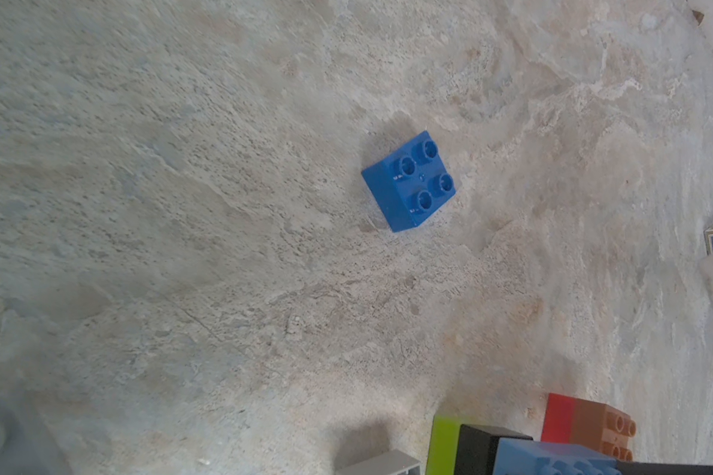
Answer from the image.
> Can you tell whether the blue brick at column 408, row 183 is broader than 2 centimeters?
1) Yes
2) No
1) Yes
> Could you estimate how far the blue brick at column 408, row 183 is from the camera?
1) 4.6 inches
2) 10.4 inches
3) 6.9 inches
3) 6.9 inches
